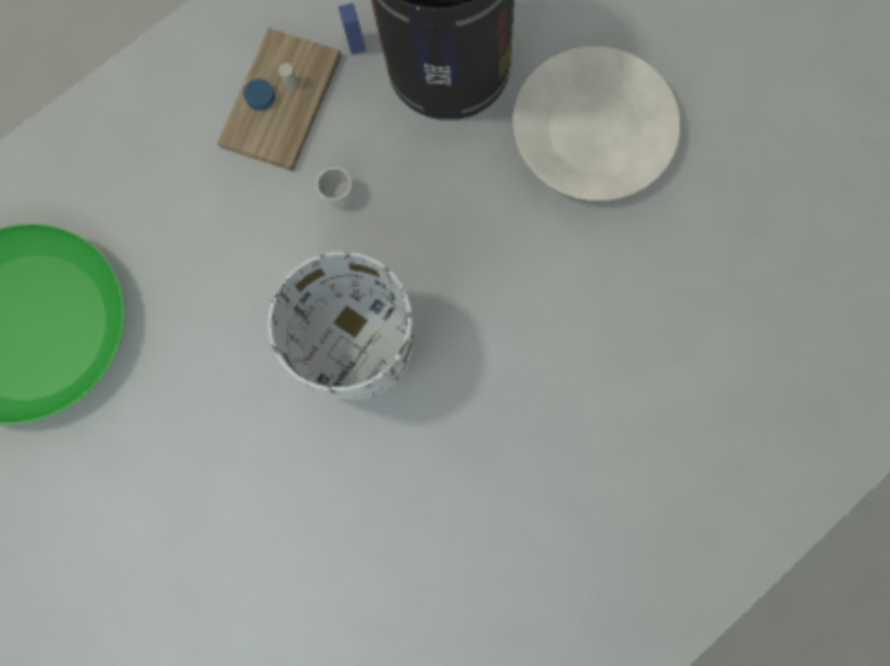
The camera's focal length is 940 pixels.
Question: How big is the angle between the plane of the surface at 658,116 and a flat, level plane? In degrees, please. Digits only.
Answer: 24

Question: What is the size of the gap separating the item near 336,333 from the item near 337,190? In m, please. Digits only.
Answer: 0.083

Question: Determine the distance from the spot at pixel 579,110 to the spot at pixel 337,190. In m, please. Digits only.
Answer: 0.258

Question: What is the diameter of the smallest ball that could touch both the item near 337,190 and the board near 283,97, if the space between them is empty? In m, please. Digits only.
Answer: 0.036

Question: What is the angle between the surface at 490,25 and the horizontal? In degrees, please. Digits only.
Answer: 90

